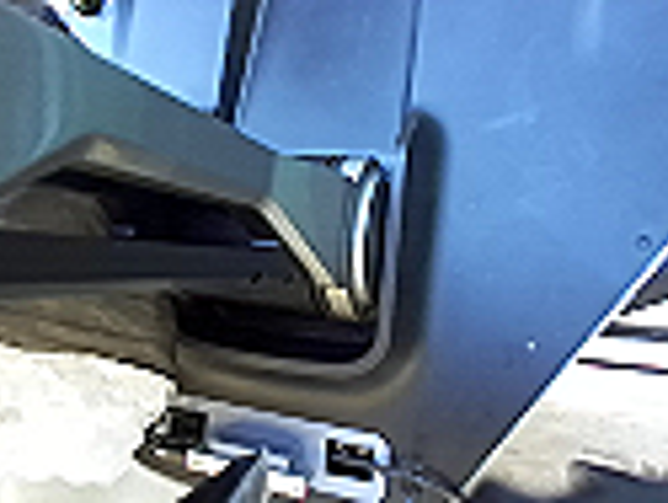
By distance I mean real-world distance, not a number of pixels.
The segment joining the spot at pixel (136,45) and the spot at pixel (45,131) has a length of 17in.
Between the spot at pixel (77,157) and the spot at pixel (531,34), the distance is 14in.
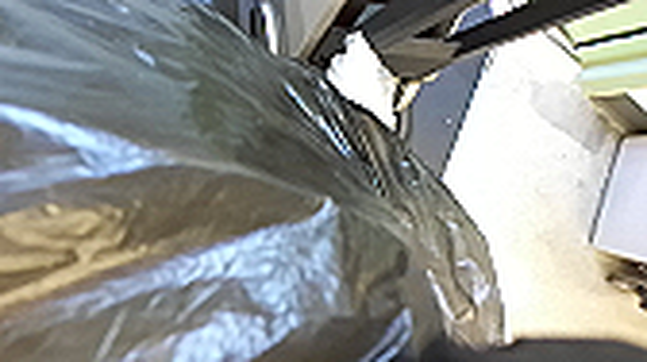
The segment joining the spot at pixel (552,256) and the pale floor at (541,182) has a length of 11in.
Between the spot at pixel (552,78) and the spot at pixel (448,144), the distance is 32in.
